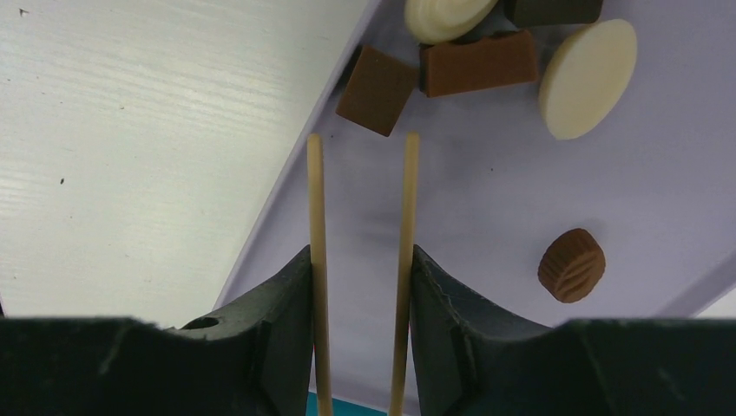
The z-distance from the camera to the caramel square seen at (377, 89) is 12.4 cm.
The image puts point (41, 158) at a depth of 14.4 cm.
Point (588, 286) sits 17.4 cm from the camera.
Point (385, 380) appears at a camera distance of 22.6 cm.
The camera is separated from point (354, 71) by 12.2 cm.
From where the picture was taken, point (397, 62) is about 12.1 cm away.
